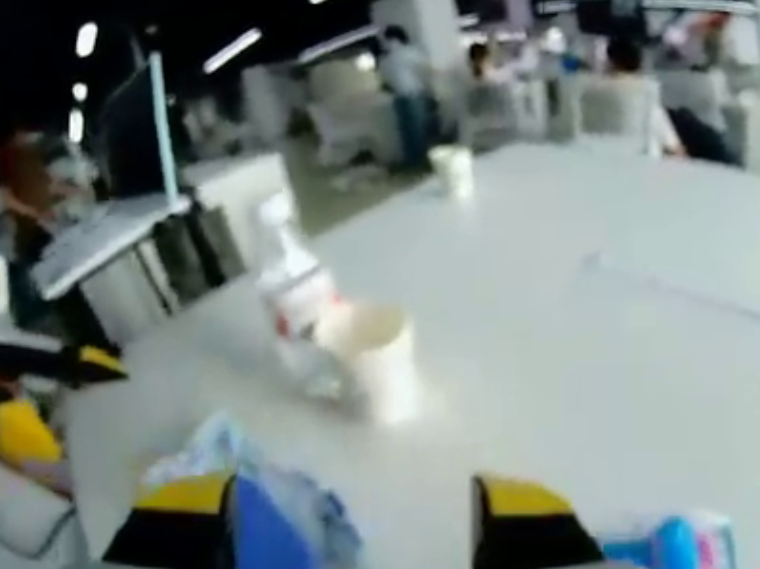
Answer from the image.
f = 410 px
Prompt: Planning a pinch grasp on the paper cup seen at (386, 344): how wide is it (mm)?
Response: around 55 mm

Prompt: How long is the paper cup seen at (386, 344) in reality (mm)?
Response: around 90 mm

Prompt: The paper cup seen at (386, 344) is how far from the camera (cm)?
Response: around 26.1 cm

